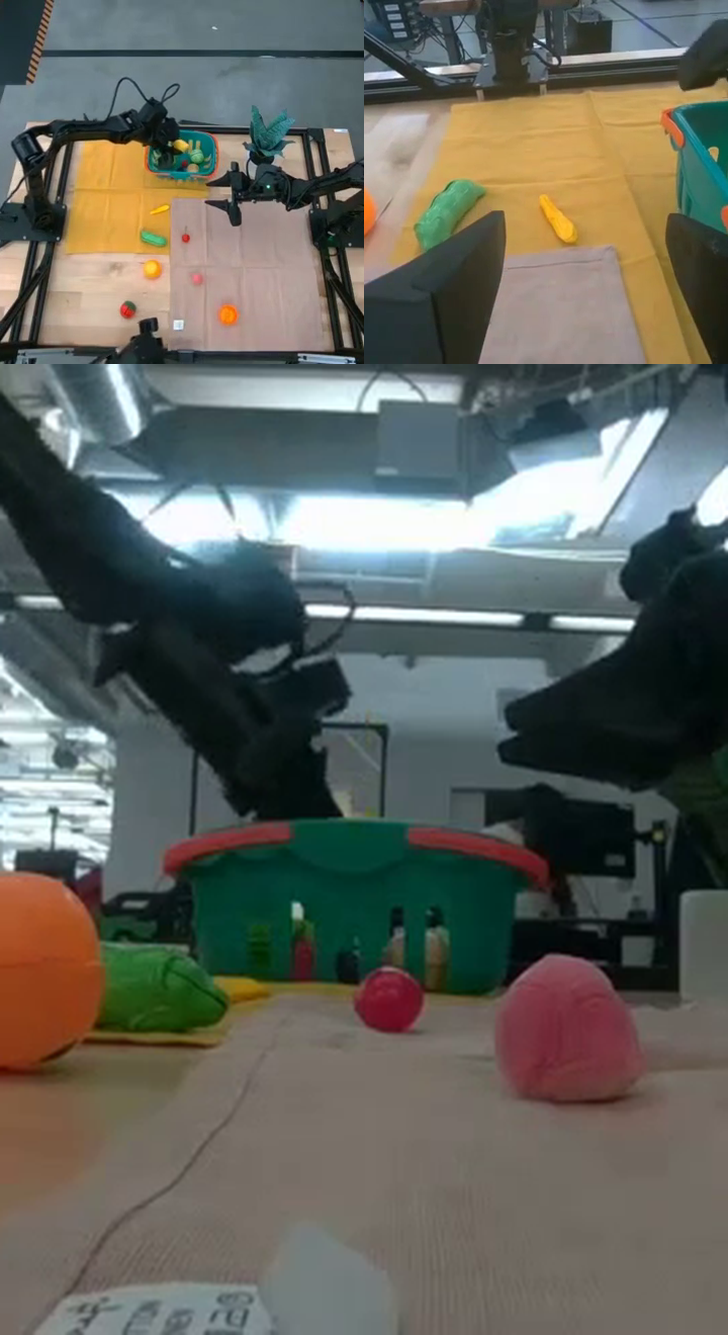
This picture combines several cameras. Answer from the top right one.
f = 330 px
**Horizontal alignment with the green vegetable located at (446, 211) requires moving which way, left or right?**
left

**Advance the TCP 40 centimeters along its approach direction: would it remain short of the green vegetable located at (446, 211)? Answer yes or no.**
no

